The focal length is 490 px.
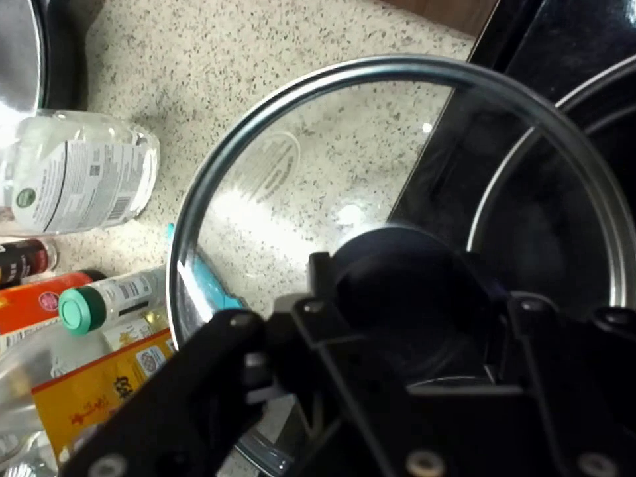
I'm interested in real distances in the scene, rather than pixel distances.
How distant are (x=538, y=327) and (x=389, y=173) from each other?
27.4 cm

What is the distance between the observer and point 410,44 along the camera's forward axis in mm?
361

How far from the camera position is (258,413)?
0.12 meters

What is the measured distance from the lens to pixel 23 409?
1.255ft

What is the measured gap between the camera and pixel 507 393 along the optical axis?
3.88 inches

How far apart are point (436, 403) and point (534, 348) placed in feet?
0.09

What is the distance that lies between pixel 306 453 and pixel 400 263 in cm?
9.1

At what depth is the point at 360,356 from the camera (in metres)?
0.10

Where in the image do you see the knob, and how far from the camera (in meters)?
(395, 264), 0.164 meters

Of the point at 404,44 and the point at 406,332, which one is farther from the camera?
the point at 404,44

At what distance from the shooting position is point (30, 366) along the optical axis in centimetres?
39.2

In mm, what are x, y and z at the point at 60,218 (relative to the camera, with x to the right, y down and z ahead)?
(-226, -18, 423)

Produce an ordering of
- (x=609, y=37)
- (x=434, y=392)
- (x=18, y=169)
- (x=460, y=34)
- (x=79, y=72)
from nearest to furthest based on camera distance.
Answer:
1. (x=434, y=392)
2. (x=609, y=37)
3. (x=460, y=34)
4. (x=18, y=169)
5. (x=79, y=72)

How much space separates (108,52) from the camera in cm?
49.7

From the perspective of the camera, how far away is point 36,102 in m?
0.46

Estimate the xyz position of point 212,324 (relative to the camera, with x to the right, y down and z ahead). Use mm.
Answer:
(-26, 21, 119)

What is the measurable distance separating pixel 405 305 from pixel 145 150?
38.0cm

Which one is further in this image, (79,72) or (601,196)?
(79,72)
